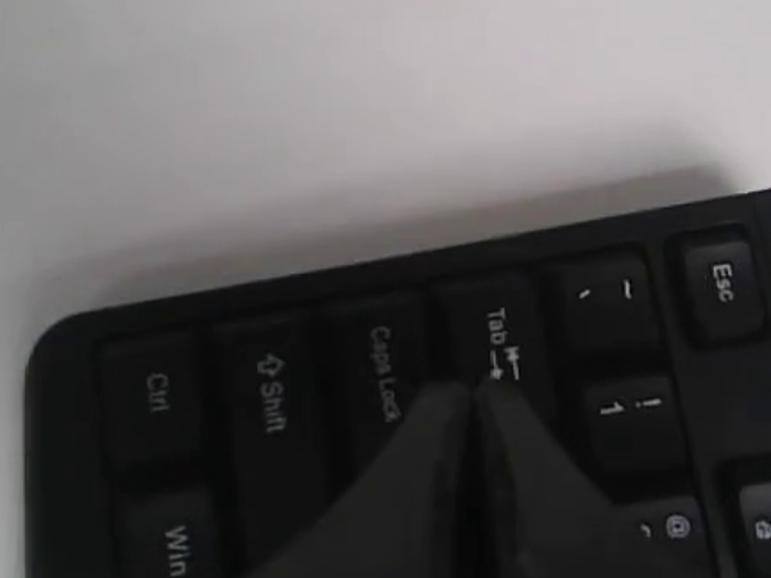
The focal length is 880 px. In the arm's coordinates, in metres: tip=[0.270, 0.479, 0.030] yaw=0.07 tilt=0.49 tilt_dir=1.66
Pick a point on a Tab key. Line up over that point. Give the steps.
Tab key: at (499, 333)
Going straight down, the gripper lands at: (464, 455)
Error right in the picture ≈ 0.006 m
Error up in the picture ≈ 0.022 m
Picture right, in the arm's axes = (cos(yaw), sin(yaw)) = (cos(0.07), sin(0.07)) = (0.998, 0.070)
Picture up, in the arm's axes = (-sin(yaw), cos(yaw)) = (-0.070, 0.998)
Move = error right × picture right + error up × picture up = 0.006 × (0.998, 0.070) + 0.022 × (-0.070, 0.998) = (0.004, 0.022) m
Target = tip + move = (0.270, 0.479) + (0.004, 0.022) = (0.274, 0.501) m
Length of the move = √(0.004² + 0.022²) = 0.022 m
Lined up to begin with (within 0.02 m)? 0.022 ≥ 0.02, so no
